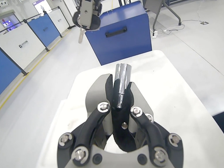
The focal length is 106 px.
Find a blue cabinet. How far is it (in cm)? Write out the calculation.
Position in the image: (122, 30)
Endpoints: (89, 43), (148, 24)
Size in the image = sqrt((148 - 89)^2 + (43 - 24)^2) = 62 px
Physical size ≈ 39.7 cm
Depth = focal length * physical size / size in the image = 106 * 39.7 / 62 = 67.9 cm
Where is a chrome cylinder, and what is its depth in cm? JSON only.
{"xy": [122, 81], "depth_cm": 12.3}
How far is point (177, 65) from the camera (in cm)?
141.2
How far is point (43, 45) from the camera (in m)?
3.656
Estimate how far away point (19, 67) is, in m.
2.727
